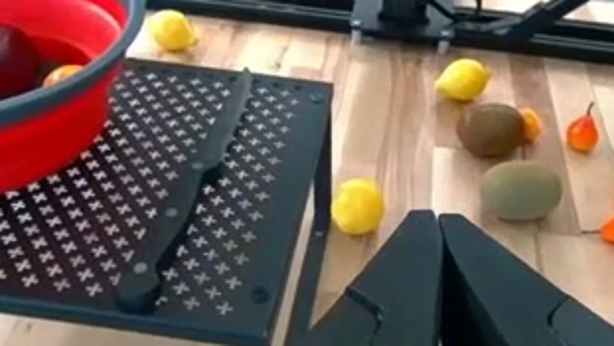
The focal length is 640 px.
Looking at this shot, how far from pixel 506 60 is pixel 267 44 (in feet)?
0.951

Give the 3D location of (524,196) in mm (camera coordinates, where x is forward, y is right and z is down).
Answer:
(530, 185, 20)

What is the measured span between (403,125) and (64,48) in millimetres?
337

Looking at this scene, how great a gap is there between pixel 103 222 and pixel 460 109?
1.401 feet

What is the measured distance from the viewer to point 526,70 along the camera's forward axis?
74.0 centimetres

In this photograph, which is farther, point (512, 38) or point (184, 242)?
point (512, 38)

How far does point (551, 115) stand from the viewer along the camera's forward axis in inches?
26.42

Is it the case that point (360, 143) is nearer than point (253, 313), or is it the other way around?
point (253, 313)

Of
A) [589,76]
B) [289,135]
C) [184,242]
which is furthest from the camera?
[589,76]

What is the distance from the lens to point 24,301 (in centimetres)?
32.0

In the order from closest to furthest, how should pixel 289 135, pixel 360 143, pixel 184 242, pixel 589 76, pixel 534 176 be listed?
pixel 184 242 < pixel 289 135 < pixel 534 176 < pixel 360 143 < pixel 589 76

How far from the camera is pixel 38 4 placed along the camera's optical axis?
17.06 inches

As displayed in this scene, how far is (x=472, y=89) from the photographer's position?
0.669 m

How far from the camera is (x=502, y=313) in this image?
0.228 feet

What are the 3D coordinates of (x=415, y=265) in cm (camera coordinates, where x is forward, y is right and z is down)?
(8.3, 1.4, 1.2)

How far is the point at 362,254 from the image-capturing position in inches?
20.50

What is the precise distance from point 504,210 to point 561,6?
0.343 meters

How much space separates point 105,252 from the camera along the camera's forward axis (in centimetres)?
34.3

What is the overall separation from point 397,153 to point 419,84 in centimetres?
12.7

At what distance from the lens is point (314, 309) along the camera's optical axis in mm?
482

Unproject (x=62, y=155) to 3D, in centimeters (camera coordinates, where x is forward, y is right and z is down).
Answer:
(36.3, -13.1, -1.0)

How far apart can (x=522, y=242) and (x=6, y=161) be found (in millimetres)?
391

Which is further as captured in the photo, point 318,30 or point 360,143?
point 318,30
